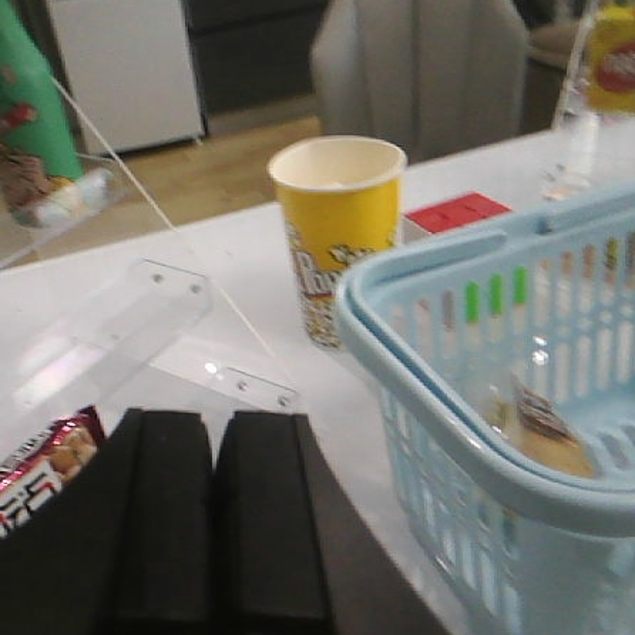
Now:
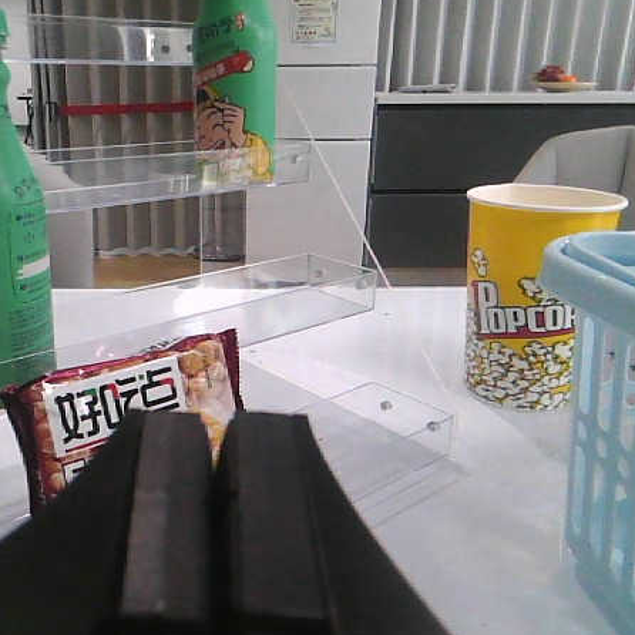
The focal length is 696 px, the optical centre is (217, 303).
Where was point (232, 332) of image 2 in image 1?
[92, 410]
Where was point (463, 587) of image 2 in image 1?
hidden
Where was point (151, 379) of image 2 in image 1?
[30, 491]
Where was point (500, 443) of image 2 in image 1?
[337, 391]
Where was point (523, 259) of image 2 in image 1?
[328, 232]
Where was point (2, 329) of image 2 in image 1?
out of view
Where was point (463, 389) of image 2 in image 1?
[305, 336]
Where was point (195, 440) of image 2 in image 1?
on the gripper
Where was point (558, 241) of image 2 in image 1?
[347, 286]
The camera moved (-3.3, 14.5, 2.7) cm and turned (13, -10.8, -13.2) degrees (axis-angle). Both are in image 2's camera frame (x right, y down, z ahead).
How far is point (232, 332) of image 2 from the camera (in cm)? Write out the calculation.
In image 1: (92, 410)
Lens distortion: small
With the camera's turn undone = (92, 410) rotated by (-13, 10.8, 13.2) degrees = (180, 557)
Parallax in y = 557 - 332 = 225 px
Pixels from centre = 557 - 303 = 254 px
Depth = (focal length * move down - pixels from centre * move ahead) / parallax = (696 * 14.5 - 254 * 2.7) / 225 = (10092 - 685.8) / 225 = 9406.2 / 225 = 41.8 cm
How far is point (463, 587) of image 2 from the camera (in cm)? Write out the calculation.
In image 1: hidden, so can't triangulate
Depth by eye: about 39.3 cm
